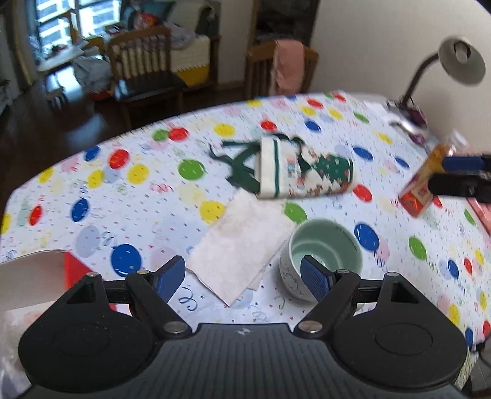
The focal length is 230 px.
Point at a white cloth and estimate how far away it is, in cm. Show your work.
Location: (242, 245)
Edges: (214, 222), (268, 263)
Apparent size = sqrt((268 - 214)^2 + (263 - 222)^2) = 68 px
Physical size ≈ 8.8 cm
Distance from the camera = focal length * physical size / apparent size = 230 * 8.8 / 68 = 29.8 cm
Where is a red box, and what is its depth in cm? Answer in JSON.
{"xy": [73, 267], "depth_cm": 15.9}
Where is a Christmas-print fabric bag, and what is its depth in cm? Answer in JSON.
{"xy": [303, 171], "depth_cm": 33.4}
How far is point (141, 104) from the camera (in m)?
1.14
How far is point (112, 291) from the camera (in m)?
0.08
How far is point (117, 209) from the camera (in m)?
0.31
